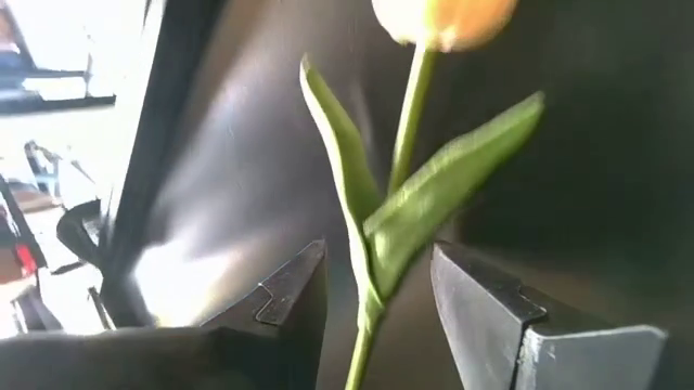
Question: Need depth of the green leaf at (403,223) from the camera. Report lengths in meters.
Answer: 0.108

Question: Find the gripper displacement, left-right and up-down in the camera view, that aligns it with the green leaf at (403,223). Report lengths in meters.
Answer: right 0.005, up 0.010

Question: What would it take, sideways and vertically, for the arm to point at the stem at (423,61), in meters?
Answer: right 0.009, up 0.056

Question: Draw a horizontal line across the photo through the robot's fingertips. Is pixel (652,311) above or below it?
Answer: below

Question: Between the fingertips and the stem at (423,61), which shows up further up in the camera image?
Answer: the stem at (423,61)

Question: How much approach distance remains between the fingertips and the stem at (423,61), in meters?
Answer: 0.009

